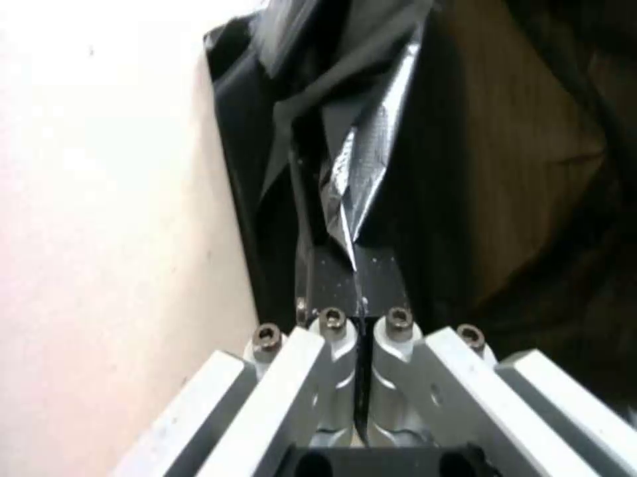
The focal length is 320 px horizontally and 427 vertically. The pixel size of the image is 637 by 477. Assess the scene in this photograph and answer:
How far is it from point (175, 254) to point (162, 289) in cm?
3.4

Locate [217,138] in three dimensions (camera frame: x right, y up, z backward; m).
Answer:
(-0.106, 0.082, -0.344)

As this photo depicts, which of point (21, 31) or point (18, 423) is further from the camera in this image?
point (18, 423)

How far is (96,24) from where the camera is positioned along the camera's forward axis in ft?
0.934

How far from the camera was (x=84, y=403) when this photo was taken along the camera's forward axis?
0.366 meters

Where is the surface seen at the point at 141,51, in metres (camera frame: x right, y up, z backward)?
(-0.166, 0.134, -0.301)

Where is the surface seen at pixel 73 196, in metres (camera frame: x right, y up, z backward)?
(-0.237, 0.033, -0.312)

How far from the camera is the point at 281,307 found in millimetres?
382

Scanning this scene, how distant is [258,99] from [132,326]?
238 millimetres

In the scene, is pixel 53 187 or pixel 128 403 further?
pixel 128 403

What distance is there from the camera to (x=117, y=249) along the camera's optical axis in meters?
0.338

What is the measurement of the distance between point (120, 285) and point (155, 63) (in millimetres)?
178

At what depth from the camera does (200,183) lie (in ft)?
1.146

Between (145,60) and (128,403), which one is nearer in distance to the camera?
(145,60)

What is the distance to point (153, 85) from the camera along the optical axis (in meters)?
0.311

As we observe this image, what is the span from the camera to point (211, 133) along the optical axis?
0.340 m

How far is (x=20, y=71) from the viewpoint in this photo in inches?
10.86

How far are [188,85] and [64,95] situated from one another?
4.21 inches

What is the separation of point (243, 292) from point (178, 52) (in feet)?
0.691

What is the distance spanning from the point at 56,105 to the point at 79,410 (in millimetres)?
253

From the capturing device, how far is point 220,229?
37.1 cm
